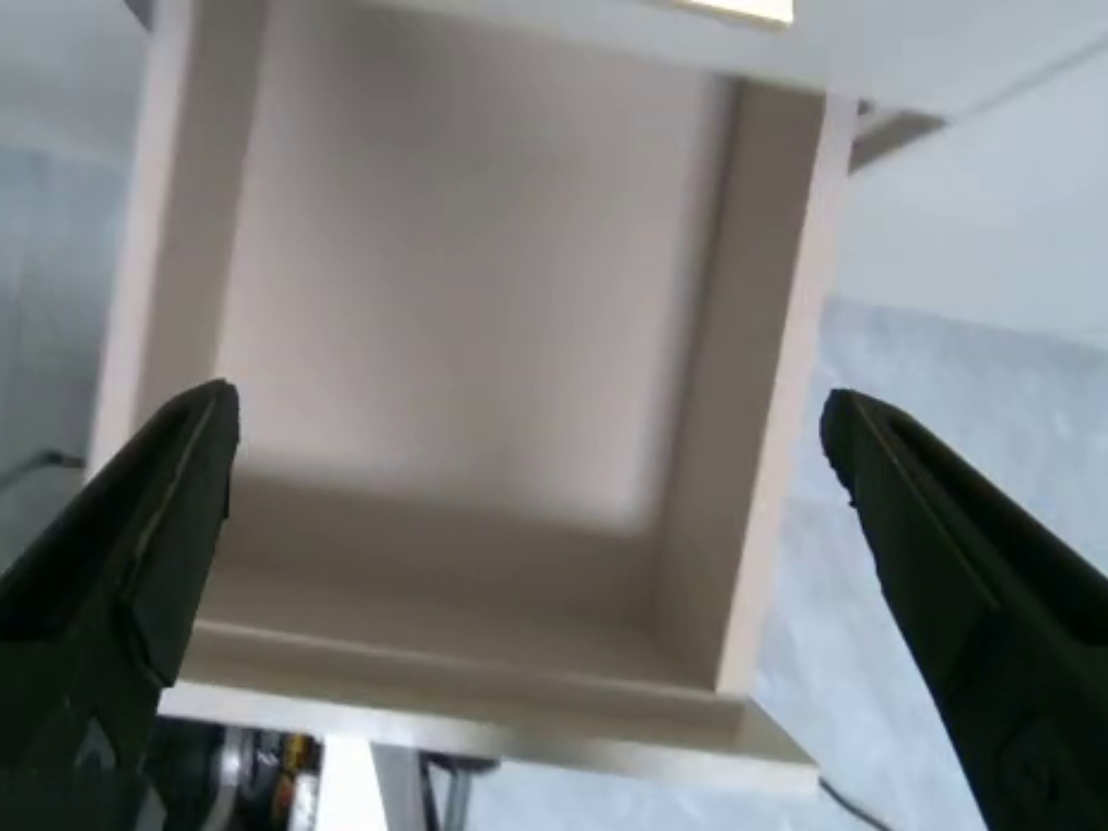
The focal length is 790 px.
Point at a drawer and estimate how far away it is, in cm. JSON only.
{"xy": [478, 239], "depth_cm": 54.0}
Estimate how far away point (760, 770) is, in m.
0.40
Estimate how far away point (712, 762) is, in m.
0.39
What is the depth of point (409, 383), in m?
0.54
